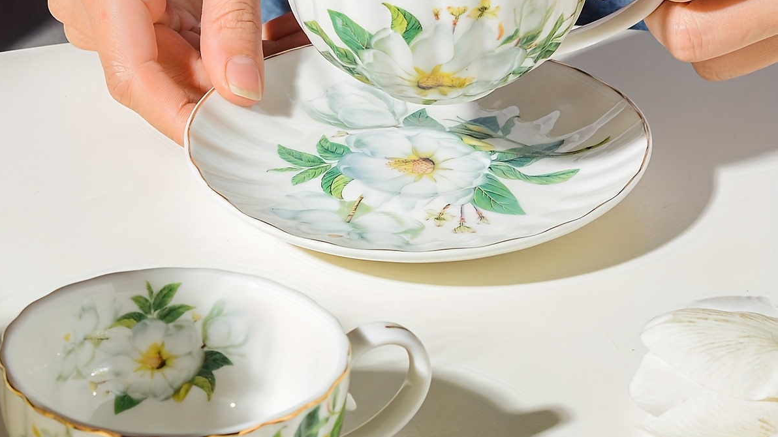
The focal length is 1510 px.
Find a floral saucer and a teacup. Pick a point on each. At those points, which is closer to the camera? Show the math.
Floral saucer: pixel (417, 162), depth ≈ 48.5 cm
Teacup: pixel (451, 18), depth ≈ 43.7 cm
Depths: 43.7 < 48.5
Closer to the camera: teacup
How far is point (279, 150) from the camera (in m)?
0.491
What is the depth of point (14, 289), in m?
0.437
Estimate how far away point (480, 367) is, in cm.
40.7
